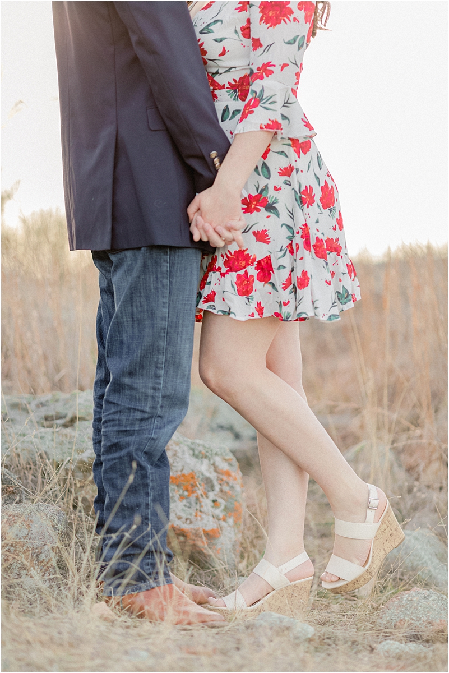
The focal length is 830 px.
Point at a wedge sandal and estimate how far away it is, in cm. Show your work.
Position in the image: (378, 549)
Opposite edges: (337, 593), (388, 502)
Apparent size = √((388 - 337)² + (593 - 502)²) = 104 px
True size ≈ 25.2 cm
Distance = focal length · true size / apparent size = 830 · 25.2 / 104 = 201.1 cm
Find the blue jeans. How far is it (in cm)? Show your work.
Position in the image: (140, 404)
Opposite edges: (127, 593), (154, 245)
Apparent size = √((154 - 127)² + (593 - 245)²) = 349 px
True size ≈ 74.9 cm
Distance = focal length · true size / apparent size = 830 · 74.9 / 349 = 178.1 cm
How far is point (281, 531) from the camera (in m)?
2.007
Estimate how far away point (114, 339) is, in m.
1.820
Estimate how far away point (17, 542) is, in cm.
206.3
